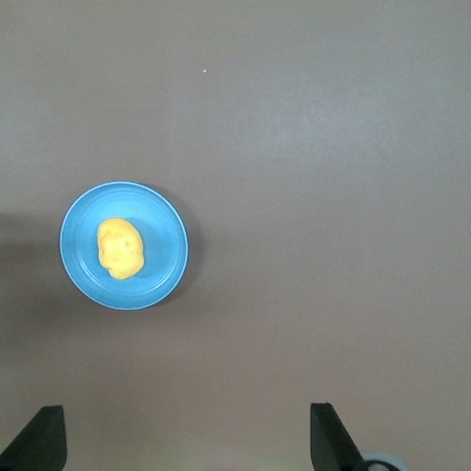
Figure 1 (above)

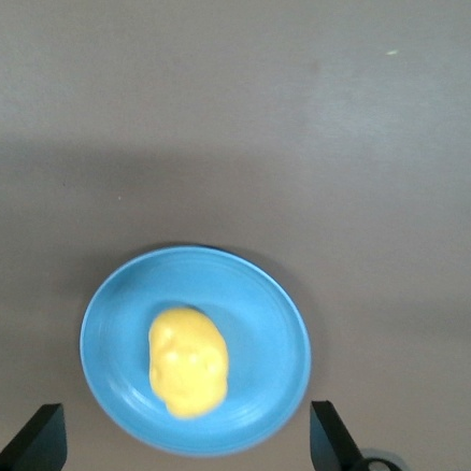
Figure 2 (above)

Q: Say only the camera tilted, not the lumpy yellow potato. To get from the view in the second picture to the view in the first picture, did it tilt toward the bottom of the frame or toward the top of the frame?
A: toward the bottom of the frame
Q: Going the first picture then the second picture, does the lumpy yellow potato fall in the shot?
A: yes
